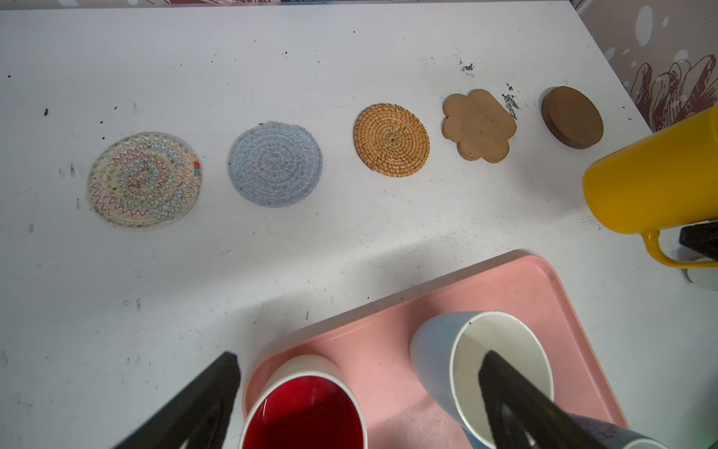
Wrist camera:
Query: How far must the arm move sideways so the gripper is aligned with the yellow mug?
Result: 10.2 inches right
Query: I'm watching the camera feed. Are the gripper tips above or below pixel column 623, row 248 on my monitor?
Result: below
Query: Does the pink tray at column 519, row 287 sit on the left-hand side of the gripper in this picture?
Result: no
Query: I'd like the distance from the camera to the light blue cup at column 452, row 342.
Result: 7.1 inches
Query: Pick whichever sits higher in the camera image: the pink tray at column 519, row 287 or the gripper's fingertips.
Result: the pink tray at column 519, row 287
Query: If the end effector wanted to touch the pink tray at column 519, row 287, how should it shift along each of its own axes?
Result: 8.1 inches right; 5.0 inches down; 7.3 inches forward
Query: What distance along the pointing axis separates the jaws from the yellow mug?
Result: 5.7 inches
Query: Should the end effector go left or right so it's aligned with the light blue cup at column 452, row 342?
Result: right
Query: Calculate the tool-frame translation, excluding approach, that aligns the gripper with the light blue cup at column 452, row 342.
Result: 2.7 inches right; 2.6 inches down
